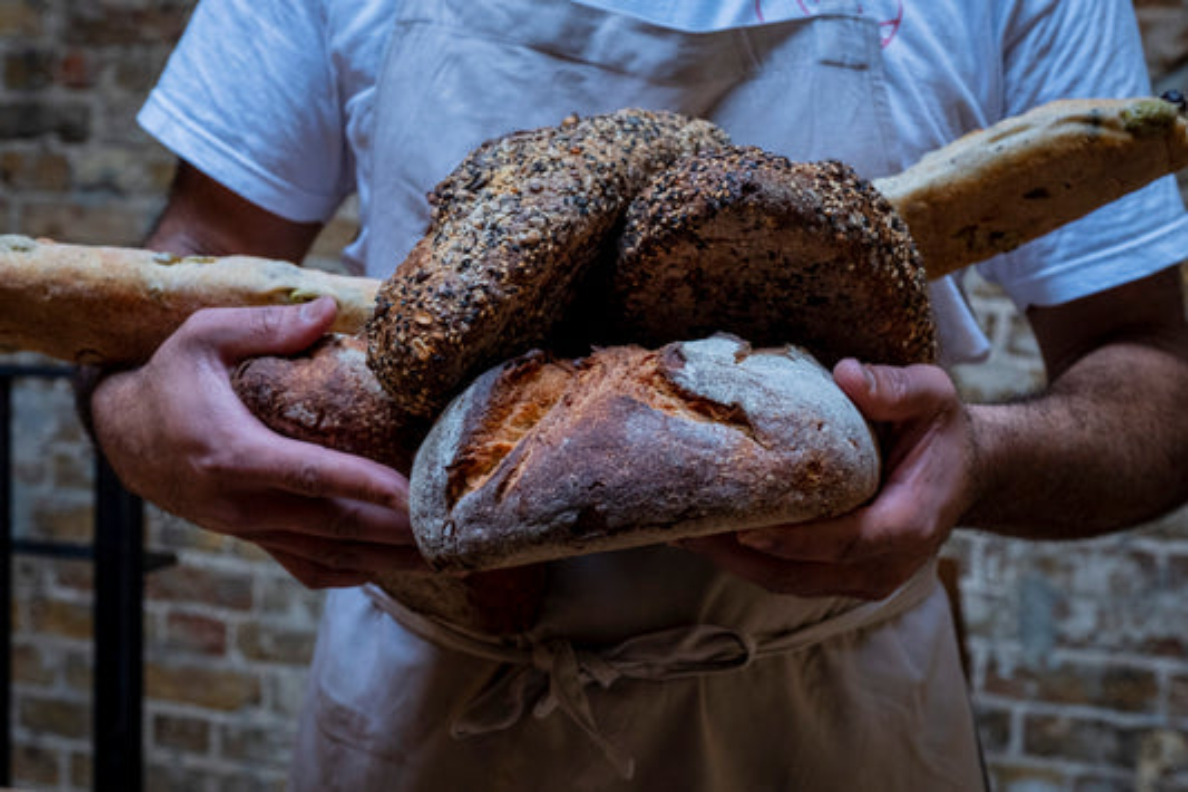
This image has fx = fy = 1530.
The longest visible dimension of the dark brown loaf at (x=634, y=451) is 230 millimetres.
